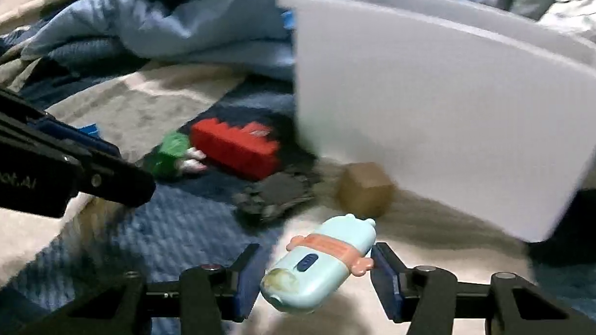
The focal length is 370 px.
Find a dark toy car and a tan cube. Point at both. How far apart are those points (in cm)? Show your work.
Dark toy car: at (273, 198), depth ≈ 23.9 cm
Tan cube: at (366, 187), depth ≈ 23.9 cm
Gap across the image ≈ 6.1 cm
Depth gap = 23.9 − 23.9 = 0.0 cm
Straight-line distance = √(gap across the image² + depth gap²) = √(6.1² + 0.0²) = 6.1 cm
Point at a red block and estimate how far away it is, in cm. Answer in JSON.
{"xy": [233, 145], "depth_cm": 27.5}
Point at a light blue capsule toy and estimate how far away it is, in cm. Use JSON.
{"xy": [315, 270], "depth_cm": 12.4}
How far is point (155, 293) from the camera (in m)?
0.084
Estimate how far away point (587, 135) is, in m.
0.183
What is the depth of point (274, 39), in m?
0.408
